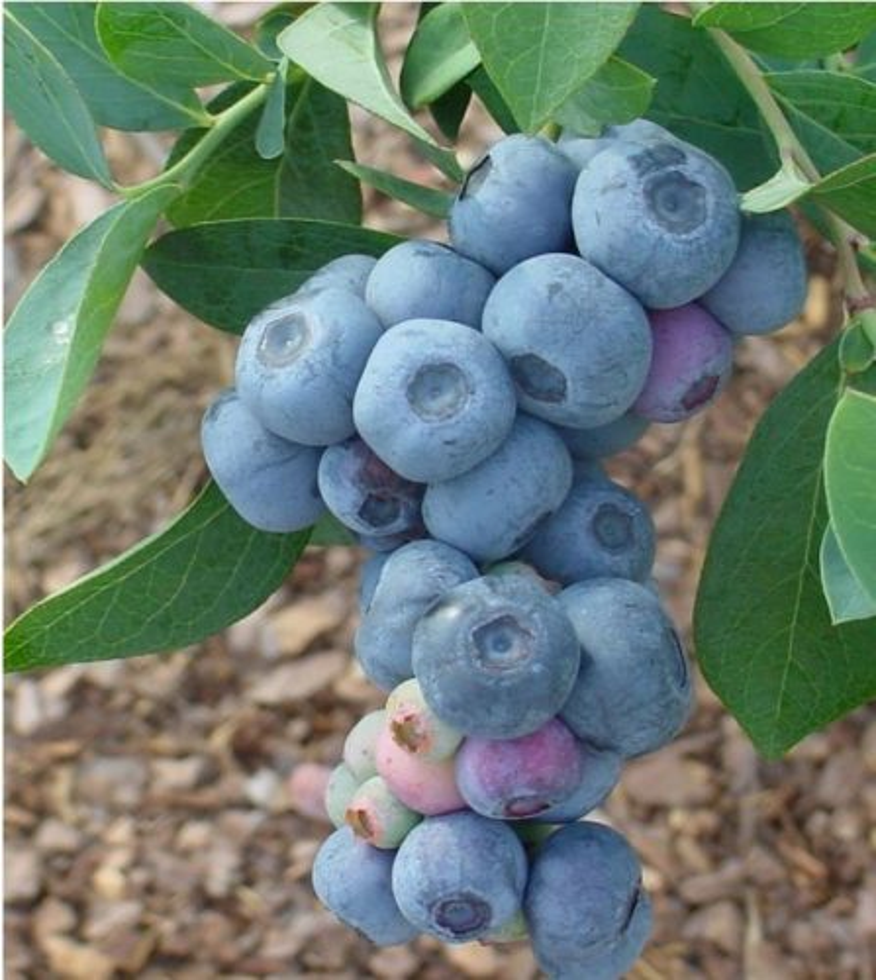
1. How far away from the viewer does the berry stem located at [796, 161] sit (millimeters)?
294 mm
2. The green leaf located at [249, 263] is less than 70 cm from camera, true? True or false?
True
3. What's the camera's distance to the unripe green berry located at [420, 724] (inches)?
10.5 in
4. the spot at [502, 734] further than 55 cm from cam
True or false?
False
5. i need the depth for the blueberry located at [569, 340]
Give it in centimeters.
26.8 cm
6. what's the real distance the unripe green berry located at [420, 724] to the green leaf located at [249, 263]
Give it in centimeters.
6.4 cm
